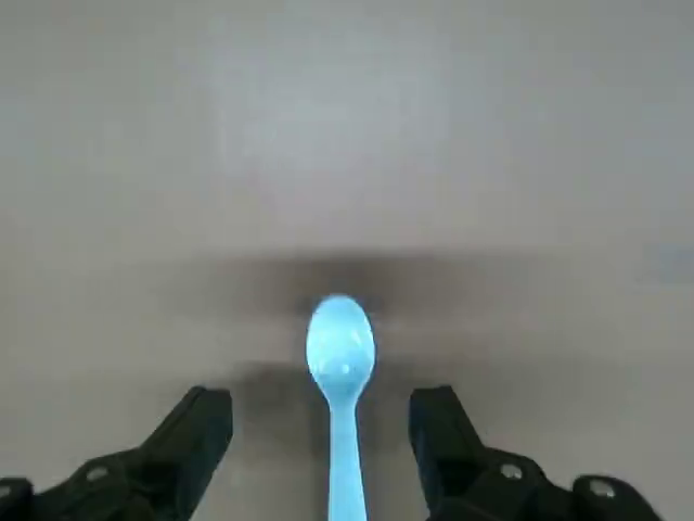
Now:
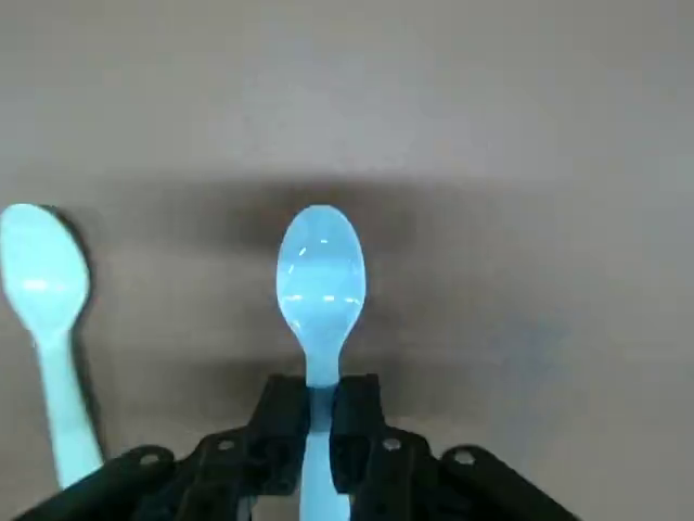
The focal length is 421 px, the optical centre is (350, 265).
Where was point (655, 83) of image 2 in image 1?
out of view
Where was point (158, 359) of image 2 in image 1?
out of view
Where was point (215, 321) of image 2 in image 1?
out of view
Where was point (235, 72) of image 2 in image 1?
out of view
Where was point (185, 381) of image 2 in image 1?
out of view
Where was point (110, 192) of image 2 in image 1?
out of view
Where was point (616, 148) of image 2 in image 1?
out of view
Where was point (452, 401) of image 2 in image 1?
out of view
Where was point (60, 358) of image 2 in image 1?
out of view
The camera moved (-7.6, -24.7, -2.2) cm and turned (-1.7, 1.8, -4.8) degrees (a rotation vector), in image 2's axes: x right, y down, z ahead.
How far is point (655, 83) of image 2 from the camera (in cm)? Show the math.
In image 1: out of view, so can't triangulate
Depth by eye ≈ 16.6 cm
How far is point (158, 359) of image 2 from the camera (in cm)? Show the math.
In image 1: out of view, so can't triangulate
Depth by eye ≈ 18.6 cm
